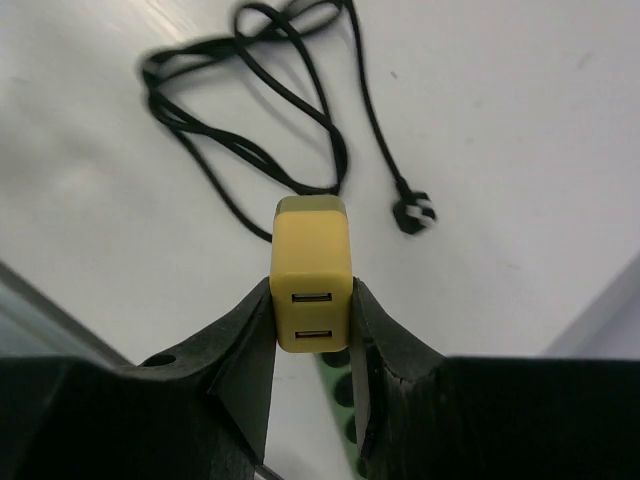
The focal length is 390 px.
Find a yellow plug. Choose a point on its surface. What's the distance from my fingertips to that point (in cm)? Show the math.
Where the fingertips would meet: at (313, 286), depth ≈ 14.9 cm
Yellow plug: at (312, 277), depth ≈ 12.3 cm
Ahead = object depth - fingertip depth = 12.3 - 14.9 = -2.6 cm
Right of the fingertips ≈ 0.1 cm
Down from the fingertips ≈ -0.6 cm
Straight-line distance = sqrt(ahead^2 + right^2 + down^2) = sqrt((-2.6)^2 + 0.1^2 + (-0.6)^2) = 2.7 cm
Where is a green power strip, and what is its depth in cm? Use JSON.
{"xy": [334, 365], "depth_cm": 37.2}
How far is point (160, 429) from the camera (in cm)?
5.0
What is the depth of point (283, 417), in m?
0.389
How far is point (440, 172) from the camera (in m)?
0.387
